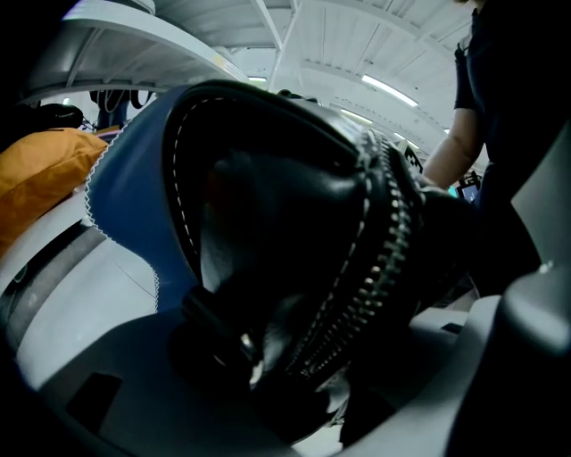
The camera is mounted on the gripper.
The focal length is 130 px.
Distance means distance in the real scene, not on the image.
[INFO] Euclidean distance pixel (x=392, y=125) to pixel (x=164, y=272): 613.6 centimeters
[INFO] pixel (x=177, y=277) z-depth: 25.3 centimeters
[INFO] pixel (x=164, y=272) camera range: 23.5 centimeters
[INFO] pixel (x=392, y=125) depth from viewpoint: 324.8 centimeters
